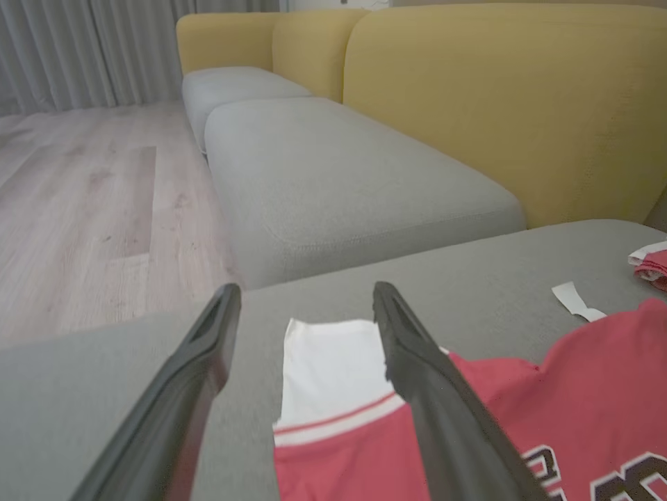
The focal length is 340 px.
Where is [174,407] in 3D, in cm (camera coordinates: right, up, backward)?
(-3.1, -3.0, -6.1)

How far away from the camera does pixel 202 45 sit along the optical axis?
220.3 cm

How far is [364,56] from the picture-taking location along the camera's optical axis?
1.301m

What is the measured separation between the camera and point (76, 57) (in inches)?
102.22

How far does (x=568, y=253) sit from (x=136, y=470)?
567 millimetres

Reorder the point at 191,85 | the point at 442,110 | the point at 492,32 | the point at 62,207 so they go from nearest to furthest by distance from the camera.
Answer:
1. the point at 492,32
2. the point at 442,110
3. the point at 62,207
4. the point at 191,85

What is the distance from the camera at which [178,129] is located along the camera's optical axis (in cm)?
227.8

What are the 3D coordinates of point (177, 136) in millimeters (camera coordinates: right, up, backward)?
(-1000, 731, -2117)

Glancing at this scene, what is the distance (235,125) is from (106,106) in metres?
2.614

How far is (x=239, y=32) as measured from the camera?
2.225 meters

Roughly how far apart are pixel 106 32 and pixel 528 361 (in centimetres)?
357.6

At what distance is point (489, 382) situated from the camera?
269mm

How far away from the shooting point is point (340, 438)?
0.245 metres

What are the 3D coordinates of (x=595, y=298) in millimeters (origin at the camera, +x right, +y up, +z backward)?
(297, -55, -399)

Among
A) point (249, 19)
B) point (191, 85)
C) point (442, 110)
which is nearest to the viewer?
point (442, 110)

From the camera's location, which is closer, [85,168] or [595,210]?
[595,210]

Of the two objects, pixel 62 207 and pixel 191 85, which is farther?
pixel 191 85

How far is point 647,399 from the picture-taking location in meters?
0.282

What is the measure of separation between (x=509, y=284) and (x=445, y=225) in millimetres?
241

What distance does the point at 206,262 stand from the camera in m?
1.040

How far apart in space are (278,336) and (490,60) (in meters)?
0.806

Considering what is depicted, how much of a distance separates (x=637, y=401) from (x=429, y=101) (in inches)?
35.80

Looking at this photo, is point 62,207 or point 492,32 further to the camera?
point 62,207
